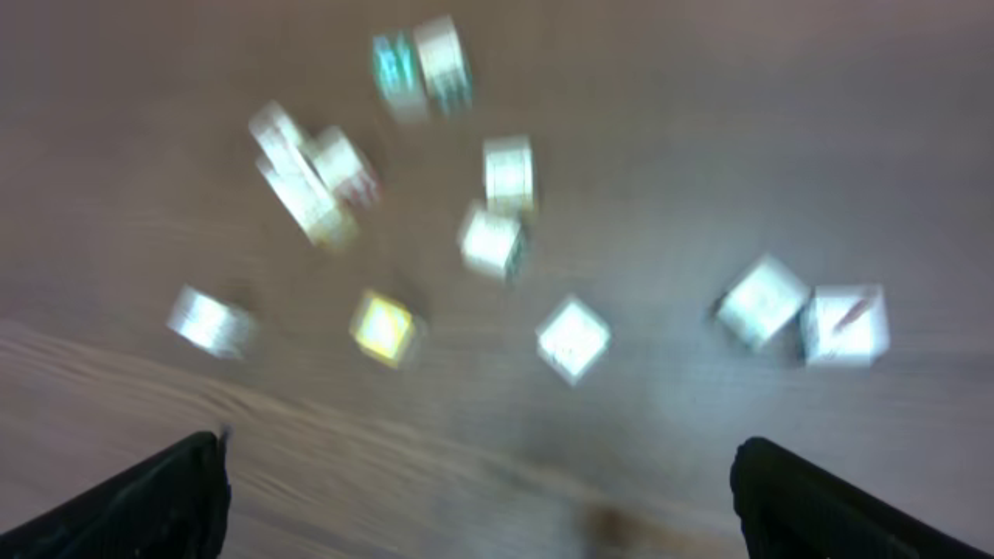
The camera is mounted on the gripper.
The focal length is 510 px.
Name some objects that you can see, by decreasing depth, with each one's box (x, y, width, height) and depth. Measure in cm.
1. white cube: [413, 17, 53, 78]; 34.9 cm
2. white cube: [168, 286, 88, 73]; 34.2 cm
3. white cube: [483, 135, 53, 78]; 31.4 cm
4. yellow cube: [351, 290, 67, 78]; 31.0 cm
5. white cube: [460, 202, 63, 78]; 30.7 cm
6. white cube: [536, 297, 74, 88]; 28.2 cm
7. white cube: [718, 256, 91, 93]; 26.1 cm
8. white cube: [801, 286, 89, 80]; 24.9 cm

